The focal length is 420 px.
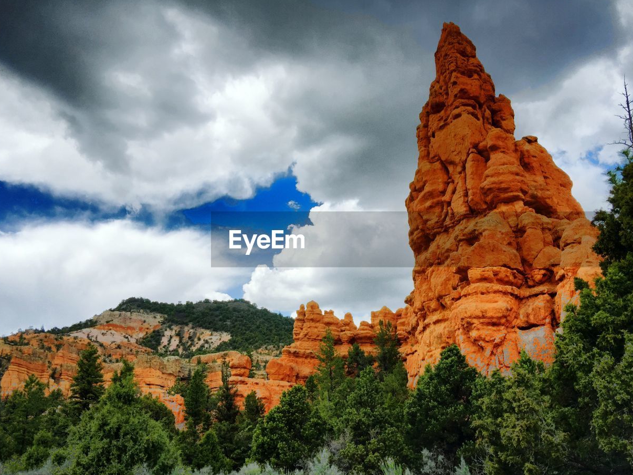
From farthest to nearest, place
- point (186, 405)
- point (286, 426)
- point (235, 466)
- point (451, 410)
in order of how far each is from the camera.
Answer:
point (186, 405) > point (235, 466) > point (286, 426) > point (451, 410)

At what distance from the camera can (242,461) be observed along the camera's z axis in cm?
3536

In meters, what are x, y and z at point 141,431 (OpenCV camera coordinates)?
(-6.55, 7.28, 15.84)

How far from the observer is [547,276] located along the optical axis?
121 ft

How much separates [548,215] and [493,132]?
10.3 m

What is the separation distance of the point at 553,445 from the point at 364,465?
1087cm

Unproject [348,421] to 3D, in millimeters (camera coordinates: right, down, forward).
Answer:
(1858, 10596, 24434)

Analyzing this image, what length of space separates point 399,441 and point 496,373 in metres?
7.74

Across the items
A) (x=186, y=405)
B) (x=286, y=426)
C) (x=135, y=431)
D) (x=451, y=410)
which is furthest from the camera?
(x=186, y=405)

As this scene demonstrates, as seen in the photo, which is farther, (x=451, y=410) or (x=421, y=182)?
(x=421, y=182)

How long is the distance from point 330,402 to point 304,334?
28.2 metres

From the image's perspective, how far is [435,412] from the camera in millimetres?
22363

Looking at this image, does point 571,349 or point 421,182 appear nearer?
point 571,349

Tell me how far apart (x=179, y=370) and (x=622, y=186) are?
6236 centimetres

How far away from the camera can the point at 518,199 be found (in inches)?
1626

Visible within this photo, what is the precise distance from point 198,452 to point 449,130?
40.6m

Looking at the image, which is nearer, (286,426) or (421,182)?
(286,426)

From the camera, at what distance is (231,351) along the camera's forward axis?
226 feet

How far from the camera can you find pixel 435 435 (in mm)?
22155

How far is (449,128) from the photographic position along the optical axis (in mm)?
48752

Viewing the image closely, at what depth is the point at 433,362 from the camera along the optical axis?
3820cm

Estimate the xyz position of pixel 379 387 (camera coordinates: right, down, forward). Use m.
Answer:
(3.86, 9.15, 25.93)

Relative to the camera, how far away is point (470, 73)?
5141cm
